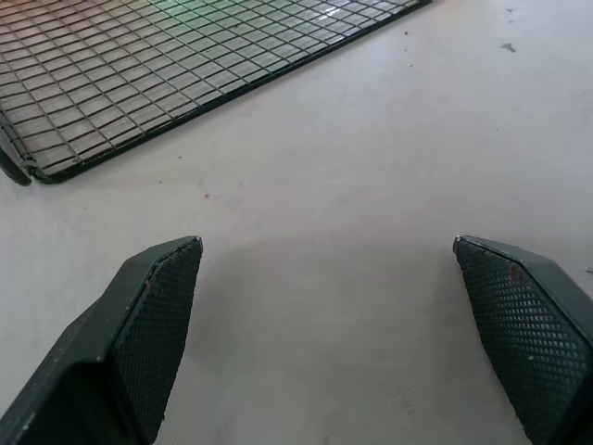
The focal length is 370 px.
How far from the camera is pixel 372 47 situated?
0.194 metres

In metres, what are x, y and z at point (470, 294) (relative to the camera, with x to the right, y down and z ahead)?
(0.046, 0.019, 0.097)

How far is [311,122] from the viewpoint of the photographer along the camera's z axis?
0.153m

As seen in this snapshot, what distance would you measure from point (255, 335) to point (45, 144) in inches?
4.67

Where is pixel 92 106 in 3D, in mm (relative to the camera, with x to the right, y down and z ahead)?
(-91, -52, 160)

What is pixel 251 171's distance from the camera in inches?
5.35

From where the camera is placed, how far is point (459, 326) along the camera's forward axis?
0.095 metres

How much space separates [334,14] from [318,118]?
9.7 centimetres

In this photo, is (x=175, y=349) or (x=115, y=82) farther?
(x=115, y=82)

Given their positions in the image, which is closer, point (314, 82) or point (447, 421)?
point (447, 421)

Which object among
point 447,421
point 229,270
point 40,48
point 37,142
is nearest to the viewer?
point 447,421

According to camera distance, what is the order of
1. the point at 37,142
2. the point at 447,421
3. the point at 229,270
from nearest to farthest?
the point at 447,421
the point at 229,270
the point at 37,142

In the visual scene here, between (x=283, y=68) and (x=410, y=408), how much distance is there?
156 millimetres

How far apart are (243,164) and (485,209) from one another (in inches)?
3.39

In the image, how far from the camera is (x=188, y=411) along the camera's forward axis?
0.082 meters

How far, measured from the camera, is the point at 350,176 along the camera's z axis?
0.132 meters

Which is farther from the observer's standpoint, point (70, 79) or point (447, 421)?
point (70, 79)

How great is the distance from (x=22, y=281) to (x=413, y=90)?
16.7 centimetres

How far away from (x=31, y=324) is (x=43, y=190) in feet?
0.184

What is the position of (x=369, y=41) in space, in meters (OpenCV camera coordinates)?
(0.039, -0.100, 0.199)

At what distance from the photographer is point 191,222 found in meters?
0.120

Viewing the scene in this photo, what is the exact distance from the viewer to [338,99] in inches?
6.44

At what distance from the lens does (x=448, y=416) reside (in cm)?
8.1
